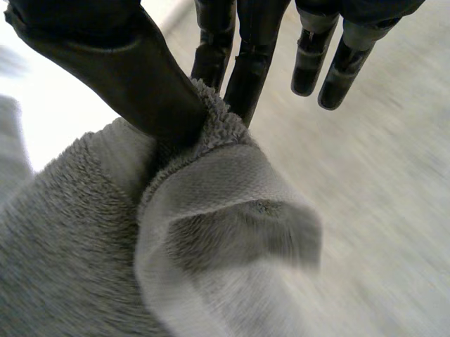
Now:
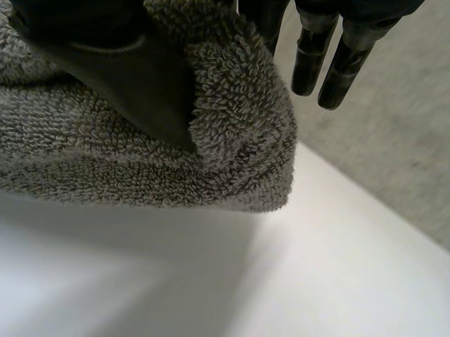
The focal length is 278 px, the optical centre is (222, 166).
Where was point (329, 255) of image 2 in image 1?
out of view
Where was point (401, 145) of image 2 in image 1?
[355, 315]
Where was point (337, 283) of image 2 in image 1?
out of view
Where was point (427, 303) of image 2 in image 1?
out of view
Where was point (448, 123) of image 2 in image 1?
[408, 316]
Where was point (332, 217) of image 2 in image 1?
out of view
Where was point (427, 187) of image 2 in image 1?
out of view
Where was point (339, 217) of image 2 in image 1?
out of view
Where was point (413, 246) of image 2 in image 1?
out of view
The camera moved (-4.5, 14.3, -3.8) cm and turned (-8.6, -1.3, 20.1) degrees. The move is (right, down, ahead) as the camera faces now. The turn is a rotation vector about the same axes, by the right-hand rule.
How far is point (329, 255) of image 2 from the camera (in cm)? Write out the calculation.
Same point in image 1: out of view, so can't triangulate
Depth ≈ 38.0 cm
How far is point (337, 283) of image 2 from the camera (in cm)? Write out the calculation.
Same point in image 1: out of view, so can't triangulate
Depth ≈ 34.4 cm
